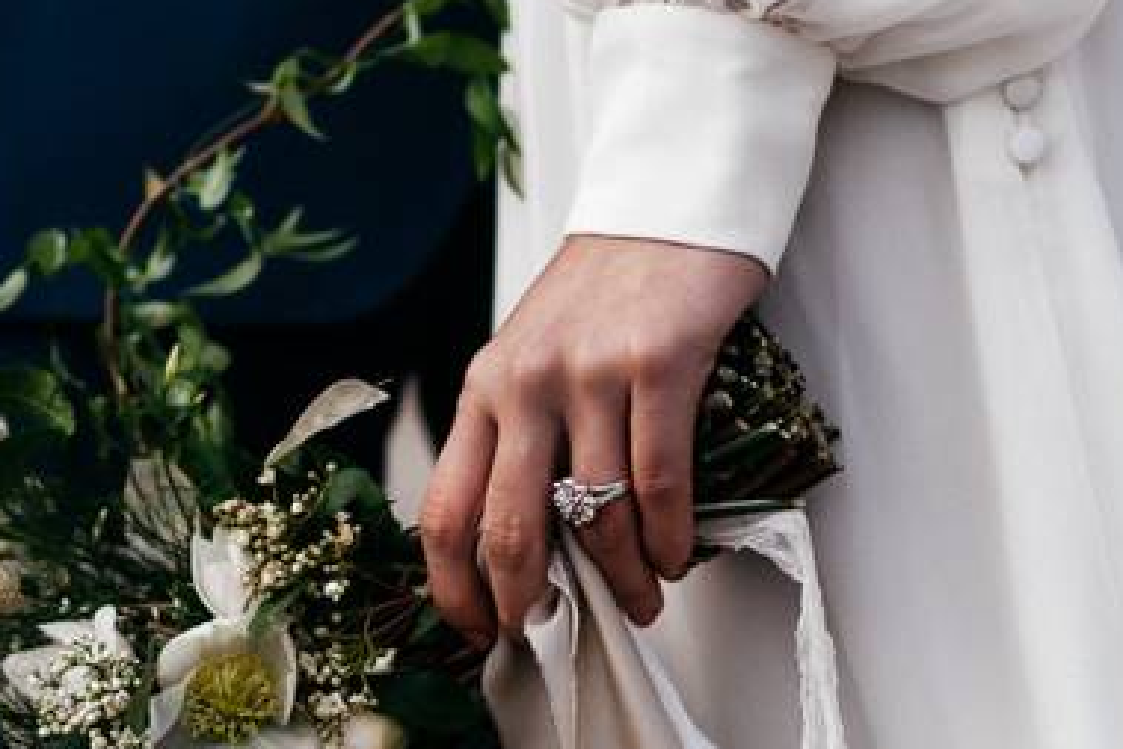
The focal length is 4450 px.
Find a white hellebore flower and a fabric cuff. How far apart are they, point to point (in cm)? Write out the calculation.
White hellebore flower: pixel (226, 679), depth ≈ 152.2 cm
Fabric cuff: pixel (697, 128), depth ≈ 145.2 cm
Gap across the image ≈ 23.4 cm
Depth gap = 152.2 - 145.2 = 7.0 cm
Straight-line distance = √(gap across the image² + depth gap²) = √(23.4² + 7.0²) = 24.4 cm
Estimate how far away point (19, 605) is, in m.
1.60
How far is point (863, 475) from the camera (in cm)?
146.6
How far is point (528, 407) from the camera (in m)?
1.46
